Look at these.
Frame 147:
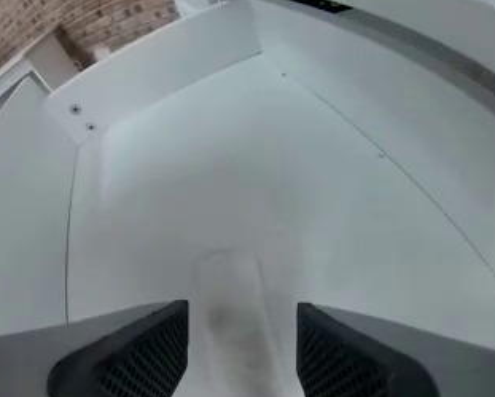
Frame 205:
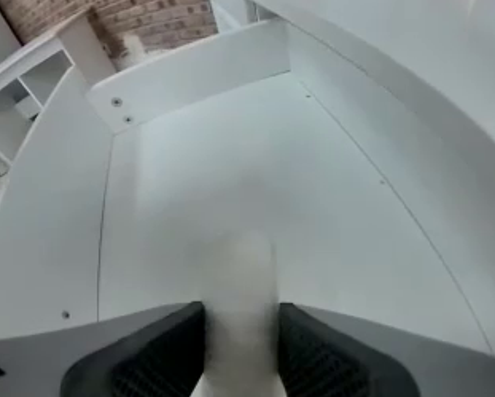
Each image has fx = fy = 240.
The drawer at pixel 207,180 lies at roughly twenty-four centimetres from the camera.
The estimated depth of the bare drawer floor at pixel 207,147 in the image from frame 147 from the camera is twenty-two centimetres.
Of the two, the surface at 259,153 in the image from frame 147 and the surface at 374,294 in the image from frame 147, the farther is the surface at 259,153 in the image from frame 147.
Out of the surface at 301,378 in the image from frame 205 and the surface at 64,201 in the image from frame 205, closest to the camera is the surface at 301,378 in the image from frame 205.
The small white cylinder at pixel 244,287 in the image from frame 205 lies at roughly eleven centimetres from the camera.
